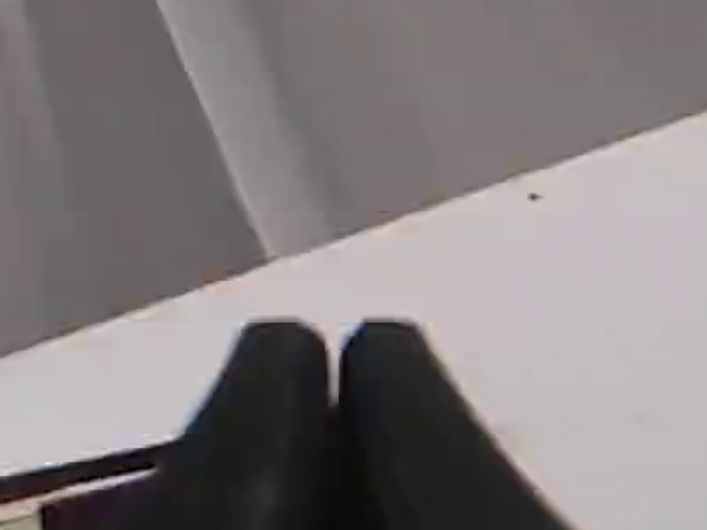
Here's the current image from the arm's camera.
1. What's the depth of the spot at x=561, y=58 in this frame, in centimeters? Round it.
100
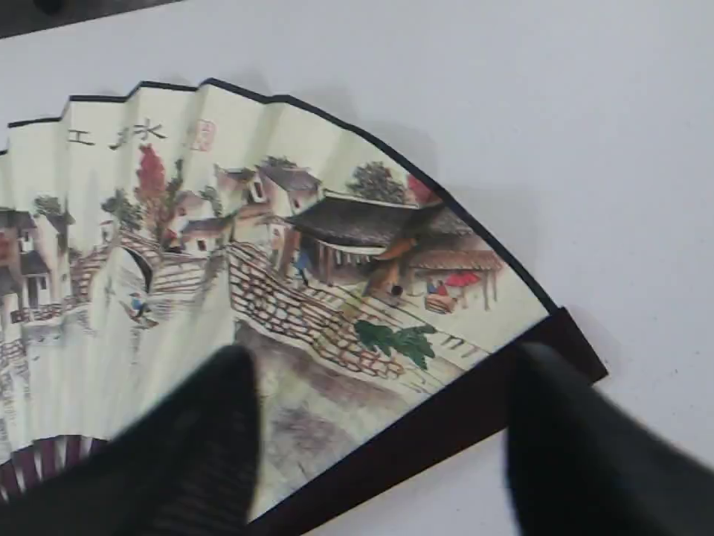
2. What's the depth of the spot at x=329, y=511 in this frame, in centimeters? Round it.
31
